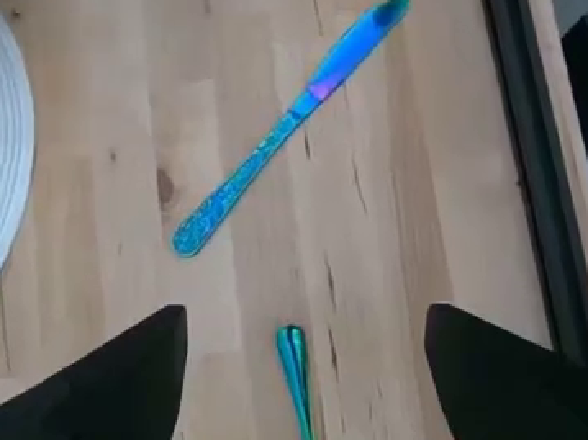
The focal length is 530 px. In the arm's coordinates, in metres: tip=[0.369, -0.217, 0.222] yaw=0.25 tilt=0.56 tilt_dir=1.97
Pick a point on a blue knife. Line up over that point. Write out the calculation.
Blue knife: pixel (285, 121)
Where the gripper would land: (308, 332)
Error right in the picture ≈ -0.012 m
Error up in the picture ≈ 0.134 m
Picture right, in the arm's axes = (cos(yaw), sin(yaw)) = (cos(0.25), sin(0.25)) = (0.969, 0.247)
Picture up, in the arm's axes = (-sin(yaw), cos(yaw)) = (-0.247, 0.969)
Move = error right × picture right + error up × picture up = -0.012 × (0.969, 0.247) + 0.134 × (-0.247, 0.969) = (-0.045, 0.127) m
Goal = tip + move = (0.369, -0.217) + (-0.045, 0.127) = (0.324, -0.090) m
Distance to move = √((-0.045)² + 0.127²) = 0.135 m
Lined up before moving (within 0.02 m)? 0.135 ≥ 0.02, so no
